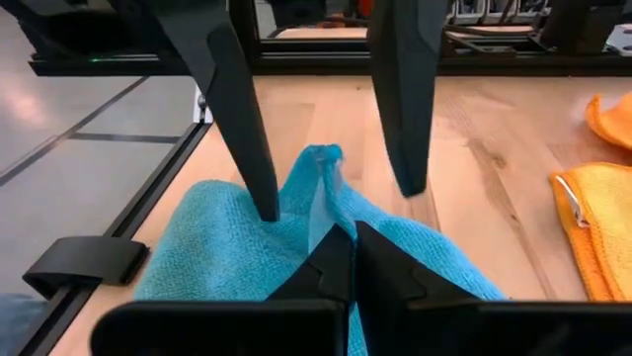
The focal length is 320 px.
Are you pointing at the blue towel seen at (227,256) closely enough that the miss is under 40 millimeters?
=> no
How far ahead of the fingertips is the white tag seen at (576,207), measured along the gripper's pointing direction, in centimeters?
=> Approximately 7 centimeters.
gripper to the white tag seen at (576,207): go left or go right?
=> It's right for the white tag seen at (576,207).
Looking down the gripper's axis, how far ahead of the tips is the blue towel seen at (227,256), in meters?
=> Still 0.04 meters.
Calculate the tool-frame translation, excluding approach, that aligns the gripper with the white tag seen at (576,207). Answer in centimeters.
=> The gripper should go 14 centimeters to the right and 2 centimeters down.
